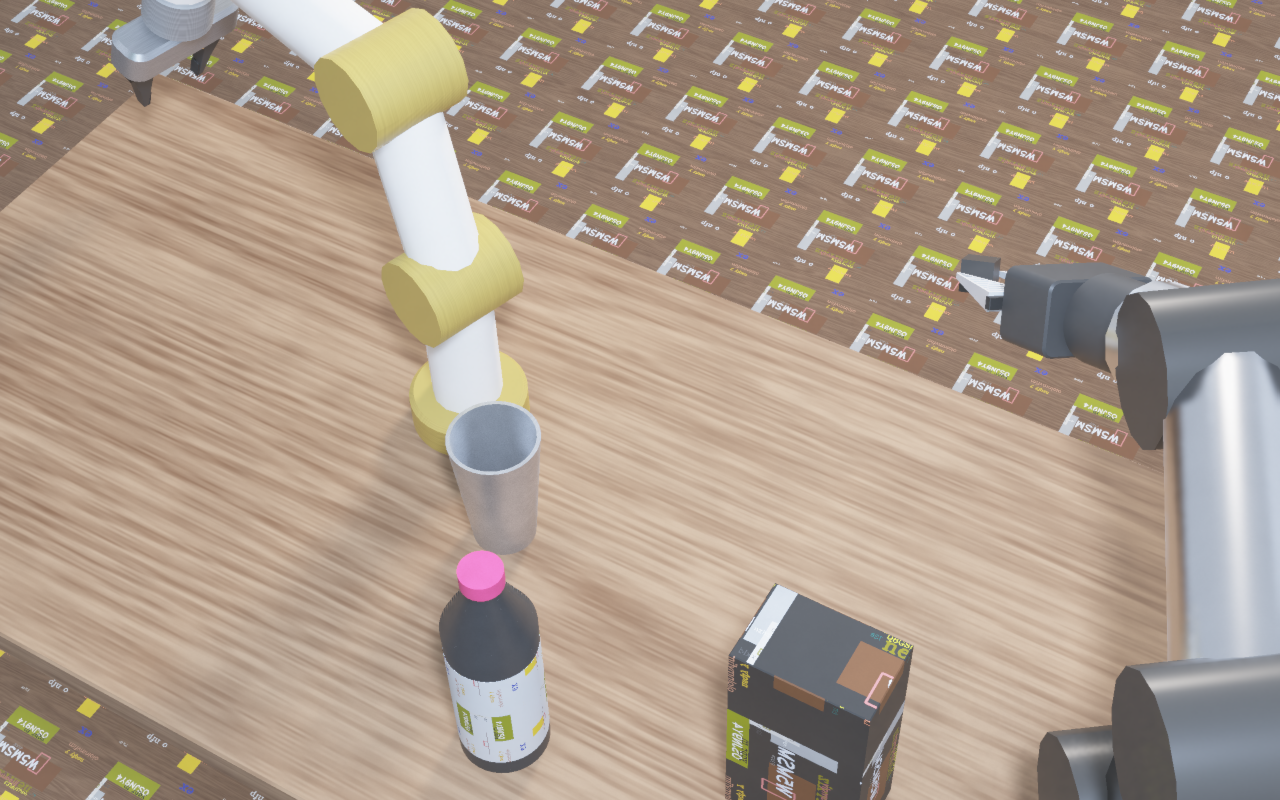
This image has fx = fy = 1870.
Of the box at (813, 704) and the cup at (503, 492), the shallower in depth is the box.
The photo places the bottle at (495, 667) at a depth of 1.20 m.
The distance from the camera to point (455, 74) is 1.28 m.
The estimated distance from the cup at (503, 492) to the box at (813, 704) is 0.32 m.
